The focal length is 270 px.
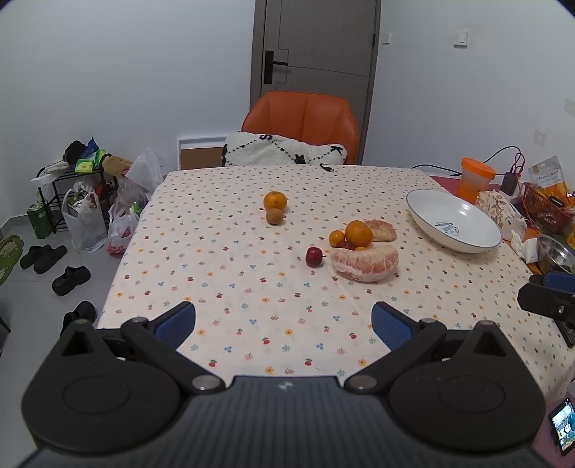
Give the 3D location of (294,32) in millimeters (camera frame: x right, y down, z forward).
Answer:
(53, -1285, 1295)

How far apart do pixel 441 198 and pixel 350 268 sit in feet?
1.043

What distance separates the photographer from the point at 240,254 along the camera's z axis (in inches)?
13.37

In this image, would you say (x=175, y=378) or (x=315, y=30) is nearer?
(x=175, y=378)

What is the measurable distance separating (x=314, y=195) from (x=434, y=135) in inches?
41.42

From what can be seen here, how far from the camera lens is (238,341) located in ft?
0.771

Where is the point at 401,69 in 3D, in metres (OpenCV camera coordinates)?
(0.689, -1.020, 1.254)

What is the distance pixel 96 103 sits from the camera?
4.062ft

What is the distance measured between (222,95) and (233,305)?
1572mm

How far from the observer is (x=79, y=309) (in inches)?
37.52

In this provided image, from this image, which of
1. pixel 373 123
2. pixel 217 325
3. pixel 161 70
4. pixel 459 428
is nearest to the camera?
pixel 459 428

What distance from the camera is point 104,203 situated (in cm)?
144.6

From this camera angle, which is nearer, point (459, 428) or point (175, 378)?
point (459, 428)

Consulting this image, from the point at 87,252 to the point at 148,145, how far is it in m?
0.799

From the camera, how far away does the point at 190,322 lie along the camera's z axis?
0.418ft

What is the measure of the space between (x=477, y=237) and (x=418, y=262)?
17.5 centimetres

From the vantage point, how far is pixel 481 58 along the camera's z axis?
0.701 meters

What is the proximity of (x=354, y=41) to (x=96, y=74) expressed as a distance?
1701 mm

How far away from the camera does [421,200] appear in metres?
0.466

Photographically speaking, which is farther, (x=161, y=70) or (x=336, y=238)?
(x=161, y=70)

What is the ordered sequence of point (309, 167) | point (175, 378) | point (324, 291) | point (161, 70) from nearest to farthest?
1. point (175, 378)
2. point (324, 291)
3. point (309, 167)
4. point (161, 70)

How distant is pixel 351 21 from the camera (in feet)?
4.226

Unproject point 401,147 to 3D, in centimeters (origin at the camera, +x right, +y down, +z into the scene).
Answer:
(68.8, -55.2, 142.4)
